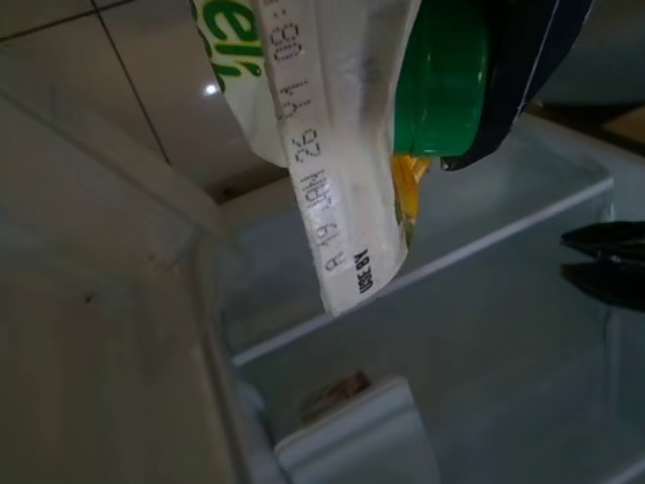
Prompt: What's the as-the-crow-flies distance from pixel <549, 31> to the carton located at <314, 110> (meters)?
Response: 0.033 metres

Prompt: what depth is the carton located at <314, 110> at
Give it in meters.
Response: 0.067 metres

Prompt: Say how far pixel <434, 92> is from pixel <509, 116>. Give it in meters.
Response: 0.014 metres

Prompt: Compute the depth of pixel <509, 116> in camera coordinates. Give it in meters.
Response: 0.081 metres

Prompt: What distance separates pixel <352, 133> from pixel <299, 165> (meters)?
Response: 0.008 metres

Prompt: Depth to pixel <352, 133>, please. Give it in meters.
Response: 0.071 metres

Prompt: How far from the camera would you say pixel <434, 92> is (meters)?
Response: 0.075 metres

Prompt: Find the distance between pixel <494, 143> and pixel <307, 139>. Give it in meters.
Response: 0.034 metres

